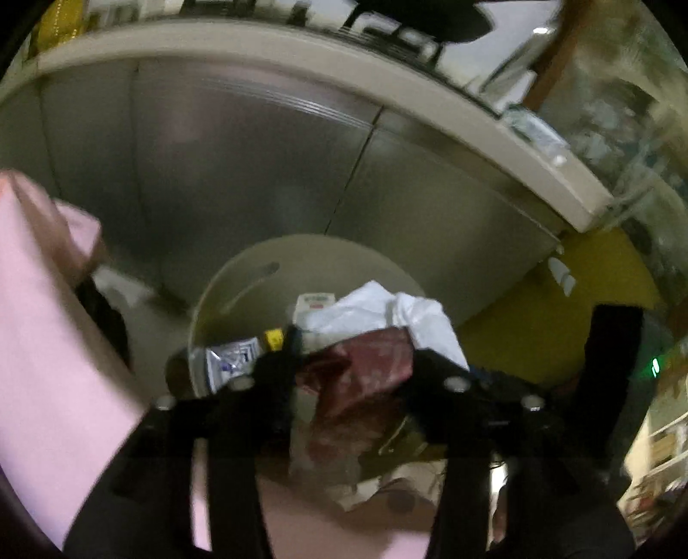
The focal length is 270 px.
In camera coordinates, the surface at <499, 207> has a depth of 32.6cm.
The z-distance from the camera to the surface at <346, 83> is 21.9cm.
In this photo, of the surface at <142, 218> and the surface at <169, 180>, the more distant one is the surface at <142, 218>.
The surface at <208, 321> is at a depth of 18.3cm.
